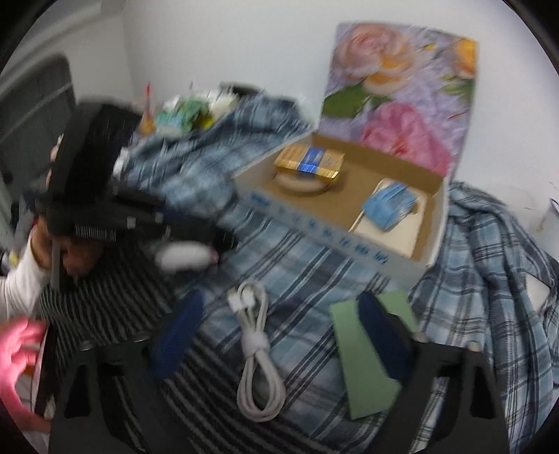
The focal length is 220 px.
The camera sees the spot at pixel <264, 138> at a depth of 42 centimeters.
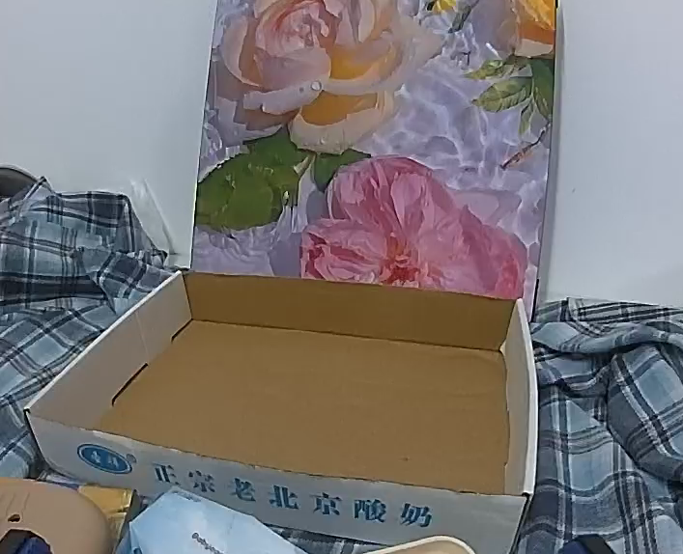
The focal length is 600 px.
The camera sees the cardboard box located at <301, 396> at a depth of 34 centimeters.
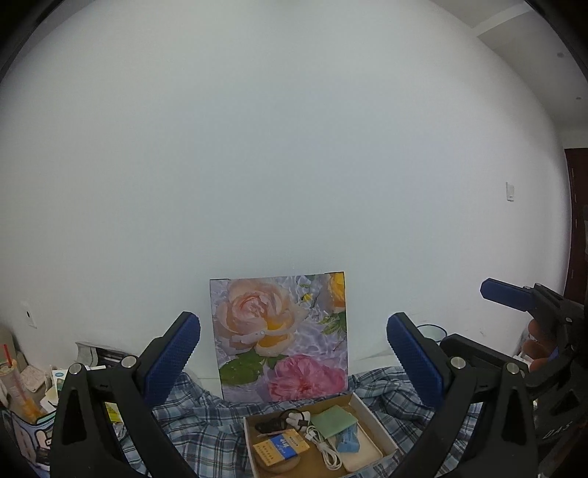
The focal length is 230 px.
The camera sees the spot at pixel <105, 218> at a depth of 44 centimeters.
